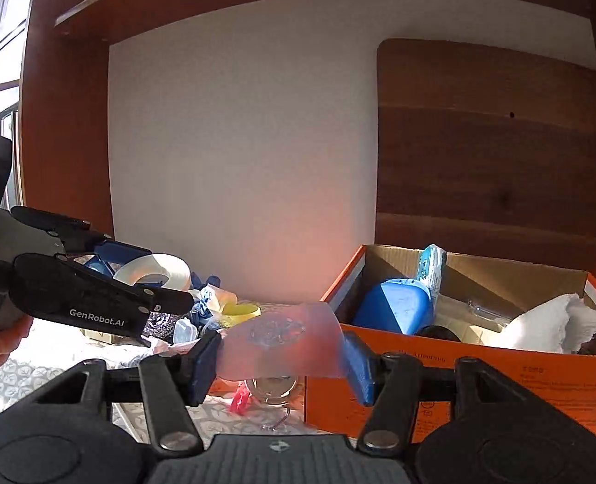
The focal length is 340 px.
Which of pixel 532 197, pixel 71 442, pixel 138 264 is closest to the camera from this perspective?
pixel 71 442

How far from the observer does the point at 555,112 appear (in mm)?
318

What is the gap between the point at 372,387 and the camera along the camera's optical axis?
90 mm

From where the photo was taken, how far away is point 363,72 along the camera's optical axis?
405 millimetres

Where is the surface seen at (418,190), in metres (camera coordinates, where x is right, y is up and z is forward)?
(0.149, 0.064, 0.406)

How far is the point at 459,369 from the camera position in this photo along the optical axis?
0.081 m

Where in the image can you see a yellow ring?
(242,311)

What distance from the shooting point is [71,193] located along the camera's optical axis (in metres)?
0.503

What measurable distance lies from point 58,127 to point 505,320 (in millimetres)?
706

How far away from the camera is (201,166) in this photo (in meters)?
0.517

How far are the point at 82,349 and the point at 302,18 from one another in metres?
0.516

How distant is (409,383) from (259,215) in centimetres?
43.7

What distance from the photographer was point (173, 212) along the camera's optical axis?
0.555 m

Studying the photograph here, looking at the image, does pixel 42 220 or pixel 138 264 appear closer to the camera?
pixel 42 220

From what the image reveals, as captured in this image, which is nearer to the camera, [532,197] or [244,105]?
[532,197]

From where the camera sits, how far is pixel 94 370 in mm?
73

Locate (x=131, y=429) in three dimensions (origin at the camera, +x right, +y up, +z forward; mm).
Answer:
(-134, -151, 225)

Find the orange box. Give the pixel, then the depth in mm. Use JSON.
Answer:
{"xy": [559, 388], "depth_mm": 172}

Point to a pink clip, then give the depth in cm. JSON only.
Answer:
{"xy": [241, 401], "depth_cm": 26.4}

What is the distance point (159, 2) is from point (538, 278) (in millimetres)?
623

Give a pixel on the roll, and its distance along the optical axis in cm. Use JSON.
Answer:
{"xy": [154, 269], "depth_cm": 22.6}

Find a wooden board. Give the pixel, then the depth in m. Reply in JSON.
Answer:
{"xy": [489, 142], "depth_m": 0.360}
